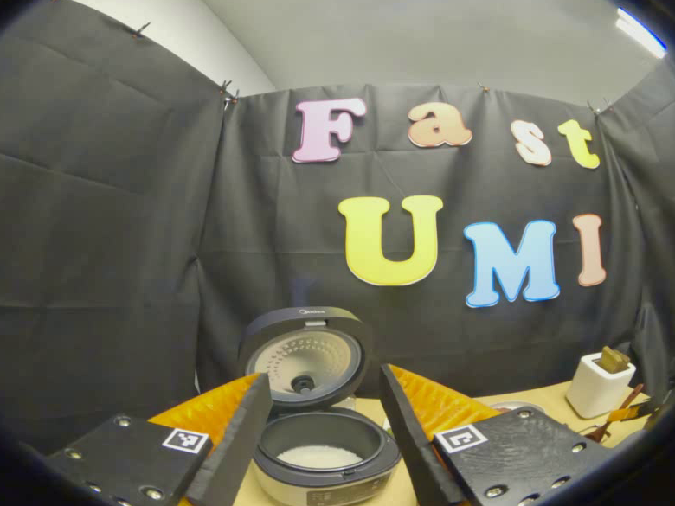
Depth-wise, which is further back, the point at 97,277 or the point at 178,259?
the point at 178,259
Depth-wise, which is further back, the point at 337,66 or the point at 349,122?
the point at 337,66
Depth-wise, which is further back, the point at 400,330 or the point at 481,412?
the point at 400,330
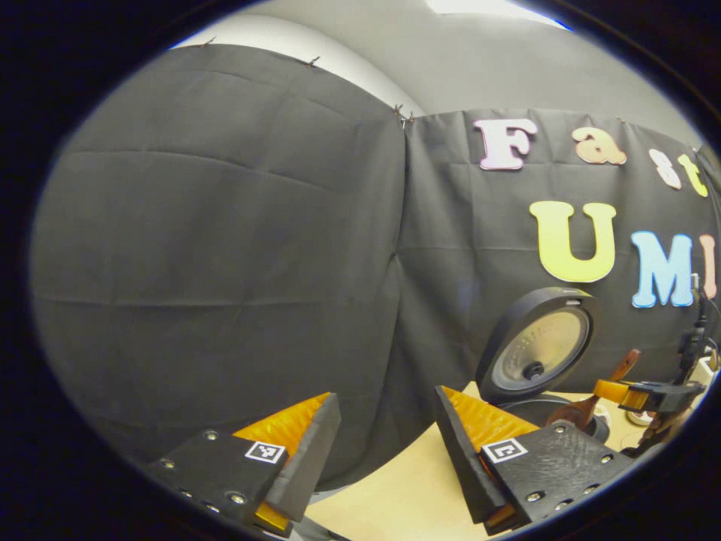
Depth-wise, which is further back, the point at 484,289 or the point at 411,306?
the point at 411,306
Depth-wise, which is further back, the point at 277,241 or the point at 343,297?
the point at 343,297
Depth-wise, which is further back, the point at 531,363 or the point at 401,194?
the point at 401,194
